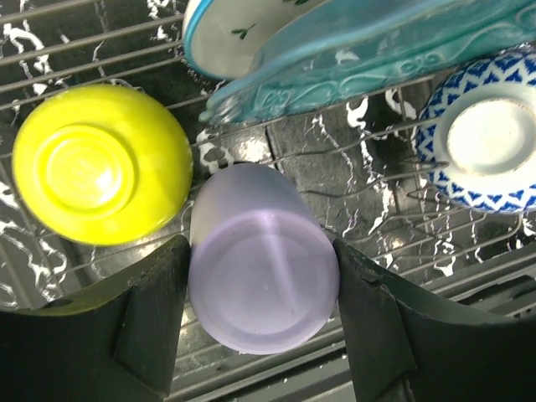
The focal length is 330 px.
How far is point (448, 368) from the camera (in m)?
0.060
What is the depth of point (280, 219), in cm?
12.3
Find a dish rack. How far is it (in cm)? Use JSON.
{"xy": [347, 154], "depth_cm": 28.8}
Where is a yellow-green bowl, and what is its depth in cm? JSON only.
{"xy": [103, 163], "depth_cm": 17.8}
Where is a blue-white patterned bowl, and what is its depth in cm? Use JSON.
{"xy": [482, 134], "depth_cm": 19.6}
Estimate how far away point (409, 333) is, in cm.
7.3
